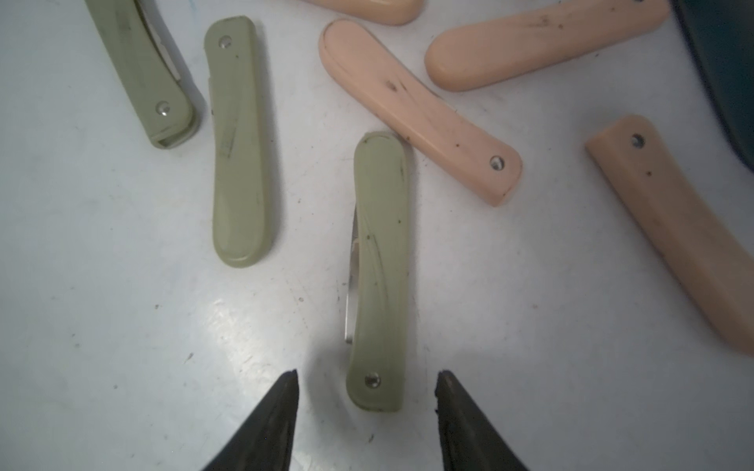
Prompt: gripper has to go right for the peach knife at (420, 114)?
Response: yes

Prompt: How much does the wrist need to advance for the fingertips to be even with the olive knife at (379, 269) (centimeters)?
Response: 2.1

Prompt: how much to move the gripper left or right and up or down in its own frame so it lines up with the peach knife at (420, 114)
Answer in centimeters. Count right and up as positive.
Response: (2.0, 8.1)

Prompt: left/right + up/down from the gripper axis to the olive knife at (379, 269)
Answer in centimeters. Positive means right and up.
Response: (0.4, 3.3)

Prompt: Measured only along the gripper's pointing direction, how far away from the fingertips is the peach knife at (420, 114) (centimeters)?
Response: 5.2

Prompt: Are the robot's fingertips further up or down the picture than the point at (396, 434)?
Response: up

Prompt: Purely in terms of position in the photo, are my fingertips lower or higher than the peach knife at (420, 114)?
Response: lower

